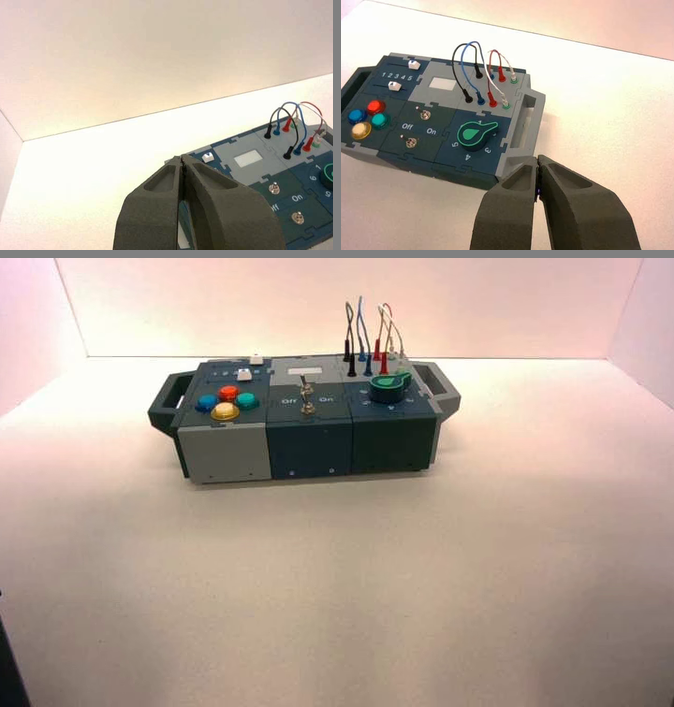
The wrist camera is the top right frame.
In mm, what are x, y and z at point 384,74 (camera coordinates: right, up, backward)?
(-244, 100, -457)

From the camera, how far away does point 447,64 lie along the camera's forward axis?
452mm

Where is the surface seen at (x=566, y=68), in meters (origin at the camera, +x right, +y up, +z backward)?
(0.141, 0.135, -0.521)

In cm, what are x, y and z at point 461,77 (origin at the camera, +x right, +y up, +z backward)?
(-8.8, 9.1, -42.9)

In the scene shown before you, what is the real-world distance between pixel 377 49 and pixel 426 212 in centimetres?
48.7

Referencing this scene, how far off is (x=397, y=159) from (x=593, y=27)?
1.626ft

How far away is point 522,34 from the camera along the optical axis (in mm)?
598

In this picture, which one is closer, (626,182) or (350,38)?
(626,182)

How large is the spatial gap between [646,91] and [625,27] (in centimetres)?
15.4

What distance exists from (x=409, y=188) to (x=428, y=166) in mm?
113

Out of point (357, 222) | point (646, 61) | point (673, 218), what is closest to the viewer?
point (673, 218)

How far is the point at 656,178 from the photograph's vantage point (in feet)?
1.224

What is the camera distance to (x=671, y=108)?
1.427 feet

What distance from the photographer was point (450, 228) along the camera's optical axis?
382 millimetres

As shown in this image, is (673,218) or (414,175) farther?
(414,175)

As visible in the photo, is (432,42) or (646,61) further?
(432,42)

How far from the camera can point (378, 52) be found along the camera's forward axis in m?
0.630

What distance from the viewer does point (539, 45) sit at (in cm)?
57.1

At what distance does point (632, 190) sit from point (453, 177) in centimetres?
30.8

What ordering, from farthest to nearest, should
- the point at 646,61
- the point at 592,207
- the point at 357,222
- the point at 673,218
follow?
the point at 646,61 → the point at 357,222 → the point at 673,218 → the point at 592,207

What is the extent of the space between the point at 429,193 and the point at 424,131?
121 millimetres

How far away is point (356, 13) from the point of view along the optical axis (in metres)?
0.736

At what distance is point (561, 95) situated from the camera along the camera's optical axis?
48.4 centimetres
